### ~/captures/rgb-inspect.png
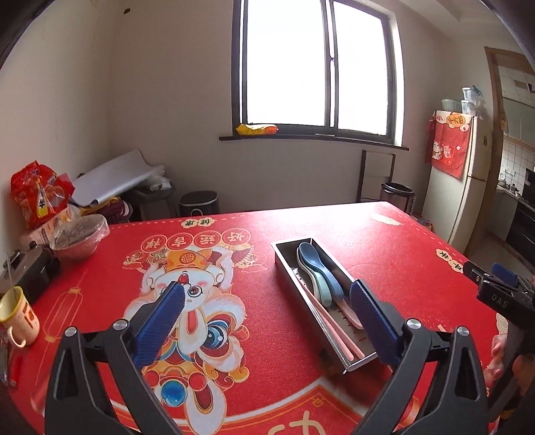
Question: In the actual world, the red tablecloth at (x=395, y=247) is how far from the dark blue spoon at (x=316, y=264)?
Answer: Just about 247 mm.

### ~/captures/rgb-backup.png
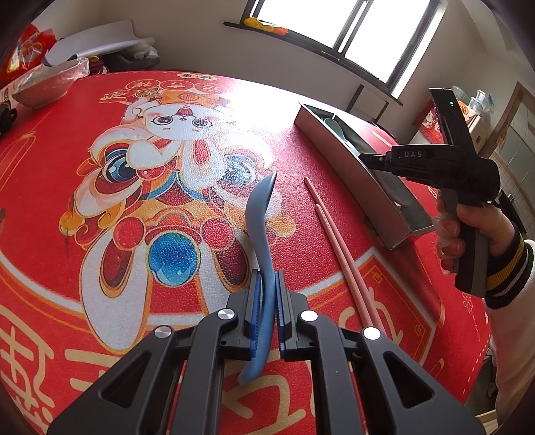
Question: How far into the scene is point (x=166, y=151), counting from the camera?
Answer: Approximately 183 mm.

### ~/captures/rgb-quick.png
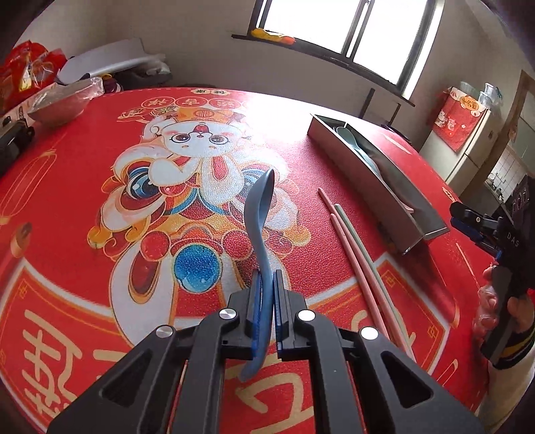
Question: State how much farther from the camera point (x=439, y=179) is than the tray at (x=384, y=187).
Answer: It's 270 mm deeper.

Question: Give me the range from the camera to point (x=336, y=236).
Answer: It's roughly 192 mm from the lens.

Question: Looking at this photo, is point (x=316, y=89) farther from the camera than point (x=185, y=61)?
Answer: yes

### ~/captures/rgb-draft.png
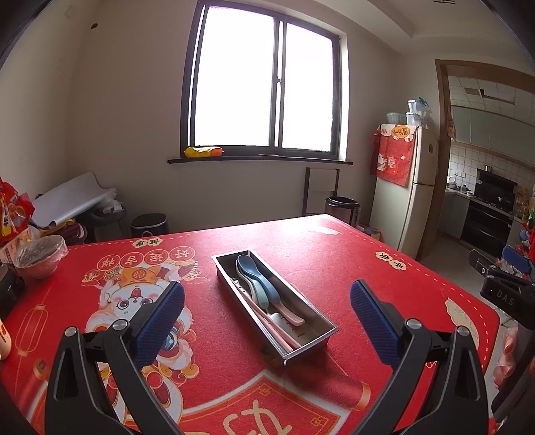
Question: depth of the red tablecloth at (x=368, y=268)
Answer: 478 mm.

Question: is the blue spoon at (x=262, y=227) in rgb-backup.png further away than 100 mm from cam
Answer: yes

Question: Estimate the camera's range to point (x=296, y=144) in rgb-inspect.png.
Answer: It's 1277 mm away.

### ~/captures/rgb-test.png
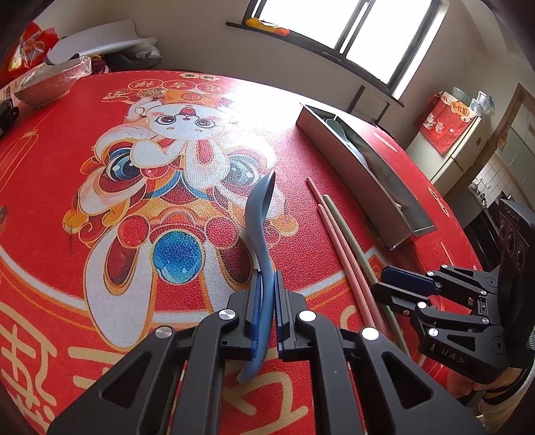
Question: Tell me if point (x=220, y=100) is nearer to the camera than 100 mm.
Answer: no

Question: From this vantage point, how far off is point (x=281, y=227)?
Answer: 170 mm or so.

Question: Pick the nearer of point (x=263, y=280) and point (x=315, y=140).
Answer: Point (x=263, y=280), it seems.

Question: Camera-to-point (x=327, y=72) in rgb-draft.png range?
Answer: Estimated at 1522 mm.

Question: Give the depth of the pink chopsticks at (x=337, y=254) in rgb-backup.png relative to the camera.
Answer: 167 mm, roughly.

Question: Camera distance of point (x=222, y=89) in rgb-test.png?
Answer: I'd say 354 mm.

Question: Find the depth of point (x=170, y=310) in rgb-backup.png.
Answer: 101 mm, roughly.

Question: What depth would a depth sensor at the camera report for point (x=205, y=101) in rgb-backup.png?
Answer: About 287 mm from the camera.

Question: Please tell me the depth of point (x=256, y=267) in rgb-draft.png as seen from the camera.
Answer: Maybe 437 mm.

